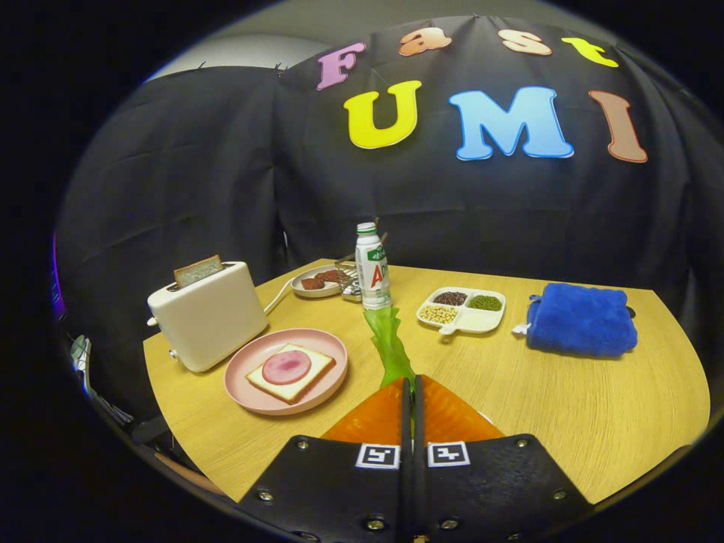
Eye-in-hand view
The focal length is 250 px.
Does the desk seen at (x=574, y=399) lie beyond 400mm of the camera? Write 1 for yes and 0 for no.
0

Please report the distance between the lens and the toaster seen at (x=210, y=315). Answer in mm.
392

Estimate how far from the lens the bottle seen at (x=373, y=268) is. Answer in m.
0.498

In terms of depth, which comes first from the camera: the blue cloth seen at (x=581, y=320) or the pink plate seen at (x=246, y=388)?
blue cloth

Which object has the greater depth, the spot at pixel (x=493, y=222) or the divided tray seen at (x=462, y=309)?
spot at pixel (x=493, y=222)

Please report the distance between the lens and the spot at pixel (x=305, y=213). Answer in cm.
106.4

